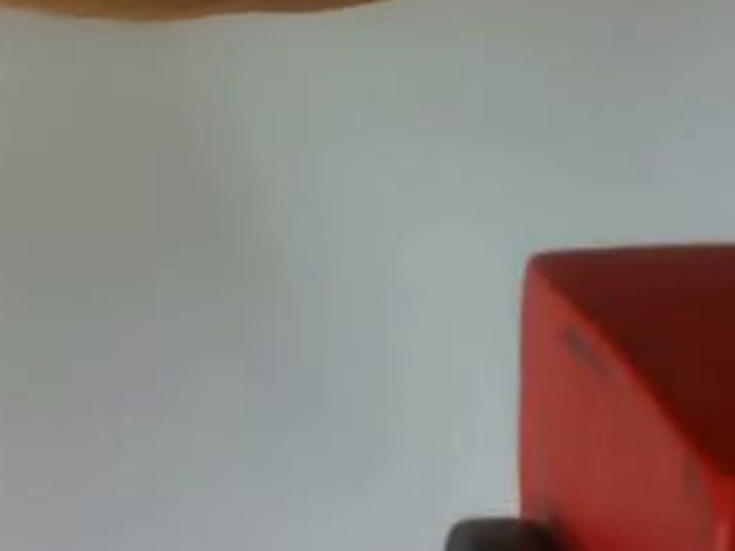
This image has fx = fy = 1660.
<question>Pixel x=717, y=408 is how far from the camera? Use cm. A rough figure will do. Answer in a sentence.</question>
<answer>I'd estimate 9cm.</answer>
<question>Can you tell how far pixel x=627, y=242 is from the camera? Use cm. A rough figure will do. Answer in a sentence.</question>
<answer>It's roughly 29cm from the lens.</answer>
<question>hey which is further back, pixel x=608, y=351 or pixel x=223, y=394
Tell me briefly.</question>
<answer>Pixel x=223, y=394, by depth.</answer>
<question>What's the distance from my viewpoint to pixel x=12, y=150? Use cm. A rough figure will do. Answer in a sentence.</question>
<answer>It's 27cm away.</answer>
<question>how far away is pixel x=291, y=248 from the camera in this shot
Use cm. A rough figure will do. Answer in a sentence.</question>
<answer>I'd say 27cm.</answer>
